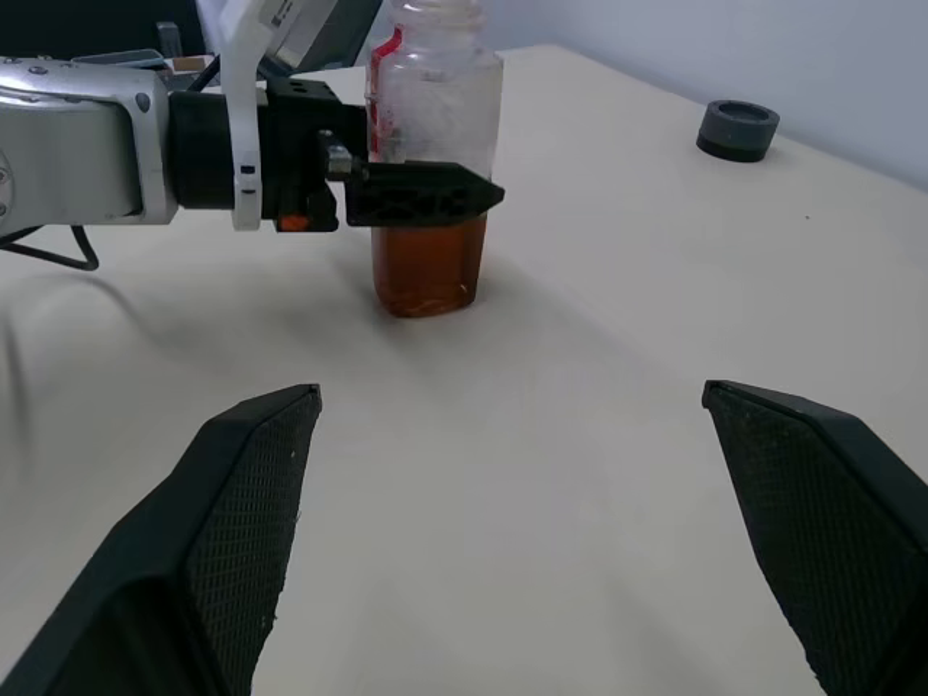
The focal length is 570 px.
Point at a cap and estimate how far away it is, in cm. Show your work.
Location: (740, 129)
Edges: (703, 120), (771, 141)
Size in pixels = sqrt((771 - 703)^2 + (141 - 120)^2) = 71 px
True size: about 6.3 cm
Depth = focal length * true size / size in pixels = 570 * 6.3 / 71 = 50.6 cm
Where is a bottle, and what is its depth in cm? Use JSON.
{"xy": [432, 79], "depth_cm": 24.0}
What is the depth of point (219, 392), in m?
0.257
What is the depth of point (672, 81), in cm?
68.2
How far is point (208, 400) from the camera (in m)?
0.252
